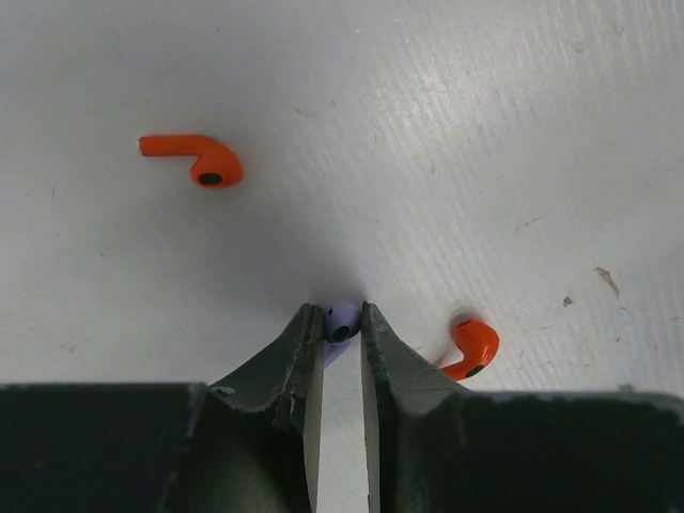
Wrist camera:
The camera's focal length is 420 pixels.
the point at column 154, row 249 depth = 5.5 inches
camera-to-point at column 490, row 235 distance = 5.7 inches
farther from camera (the point at column 553, row 158 vs the point at column 444, row 348) = the point at column 444, row 348
the point at column 532, row 164 z-depth = 5.4 inches
the point at column 65, row 203 depth (from camera) = 5.3 inches
camera-to-point at column 25, row 302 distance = 5.7 inches
line length the point at column 65, row 203 to the point at column 25, row 302 = 1.6 inches
